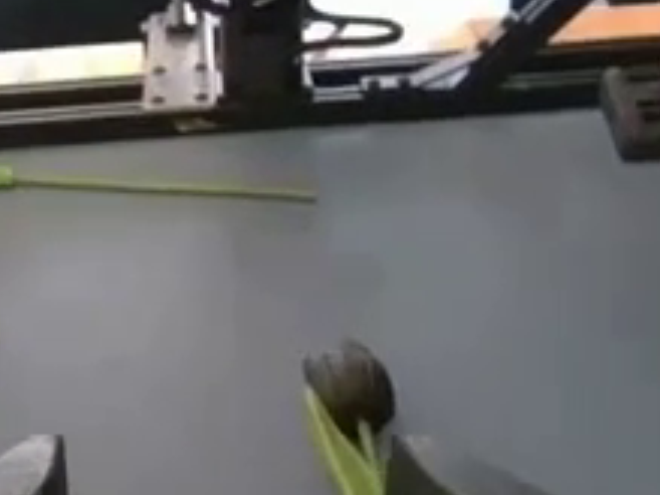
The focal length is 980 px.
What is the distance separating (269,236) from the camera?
0.556m

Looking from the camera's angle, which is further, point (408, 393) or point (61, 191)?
point (61, 191)

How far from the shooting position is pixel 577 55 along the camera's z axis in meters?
0.728

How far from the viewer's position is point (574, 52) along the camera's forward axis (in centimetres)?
72.8

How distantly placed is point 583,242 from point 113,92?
0.340 metres

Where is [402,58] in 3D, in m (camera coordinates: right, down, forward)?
(0.046, -0.130, 0.712)

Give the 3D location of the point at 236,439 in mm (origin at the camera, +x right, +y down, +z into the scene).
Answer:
(-41, 82, 416)

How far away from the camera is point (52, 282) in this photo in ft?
1.682

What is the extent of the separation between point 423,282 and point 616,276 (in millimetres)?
96

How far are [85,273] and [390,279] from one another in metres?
0.162

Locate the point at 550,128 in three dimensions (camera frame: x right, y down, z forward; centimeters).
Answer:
(13.6, -7.5, 67.1)

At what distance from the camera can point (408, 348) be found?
47.3 cm

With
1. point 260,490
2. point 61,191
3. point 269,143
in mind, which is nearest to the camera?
point 260,490

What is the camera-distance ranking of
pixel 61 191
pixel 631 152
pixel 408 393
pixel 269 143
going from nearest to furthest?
1. pixel 408 393
2. pixel 631 152
3. pixel 61 191
4. pixel 269 143

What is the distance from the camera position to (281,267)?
20.82 inches

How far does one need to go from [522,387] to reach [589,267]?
107 millimetres

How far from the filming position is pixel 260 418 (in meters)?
0.428

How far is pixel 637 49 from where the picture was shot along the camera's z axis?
29.00 inches

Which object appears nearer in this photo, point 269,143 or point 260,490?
point 260,490

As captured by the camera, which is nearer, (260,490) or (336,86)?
(260,490)

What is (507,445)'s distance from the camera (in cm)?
42.0

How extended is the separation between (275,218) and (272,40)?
0.153 meters

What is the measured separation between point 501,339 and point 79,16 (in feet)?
4.566
